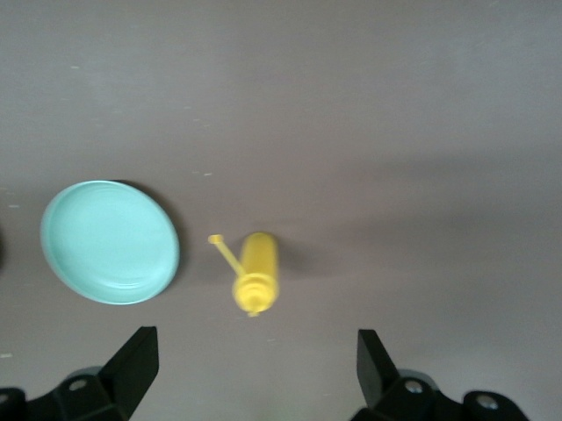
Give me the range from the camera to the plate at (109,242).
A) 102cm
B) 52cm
B
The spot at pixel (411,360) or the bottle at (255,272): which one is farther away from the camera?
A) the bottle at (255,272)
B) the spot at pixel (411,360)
B
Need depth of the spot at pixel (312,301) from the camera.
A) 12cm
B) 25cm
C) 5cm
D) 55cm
D
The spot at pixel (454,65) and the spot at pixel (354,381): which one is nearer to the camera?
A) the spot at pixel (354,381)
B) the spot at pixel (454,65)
B
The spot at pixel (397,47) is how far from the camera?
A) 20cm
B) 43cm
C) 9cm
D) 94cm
B
